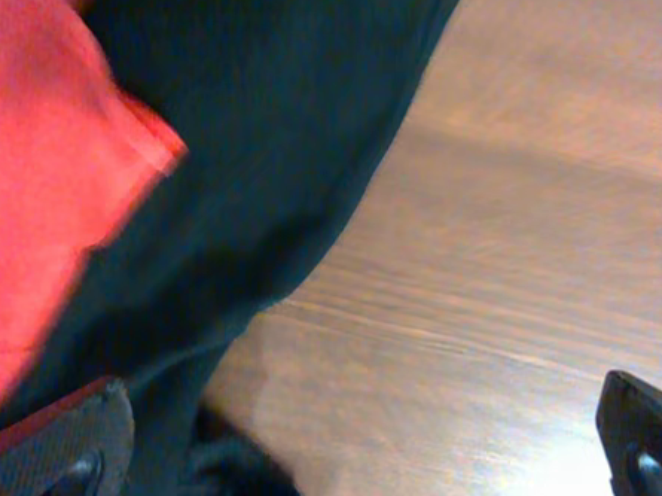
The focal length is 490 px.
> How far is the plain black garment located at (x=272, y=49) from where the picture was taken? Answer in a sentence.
The depth is 21.5 cm.
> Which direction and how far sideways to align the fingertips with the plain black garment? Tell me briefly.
Estimate: 4.2 cm left.
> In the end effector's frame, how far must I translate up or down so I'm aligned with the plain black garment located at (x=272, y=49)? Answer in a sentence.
Move the gripper 4.9 cm up.
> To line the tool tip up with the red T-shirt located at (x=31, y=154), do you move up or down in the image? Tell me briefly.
Up in the wrist-cam view.
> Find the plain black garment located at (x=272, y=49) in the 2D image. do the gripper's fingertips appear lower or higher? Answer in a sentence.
The gripper's fingertips are lower in the 2D image.
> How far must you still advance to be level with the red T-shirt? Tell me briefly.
Approximately 11.5 cm.
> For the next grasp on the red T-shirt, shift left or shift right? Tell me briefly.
Hmm, left.
